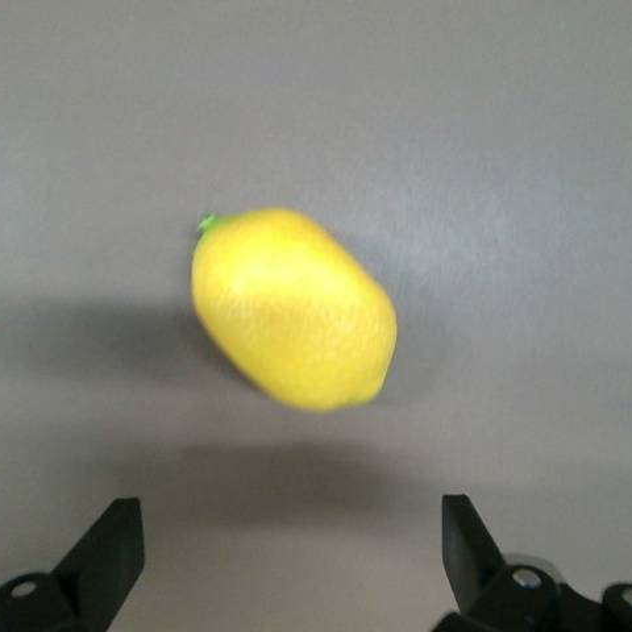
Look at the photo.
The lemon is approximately 5 cm in width.
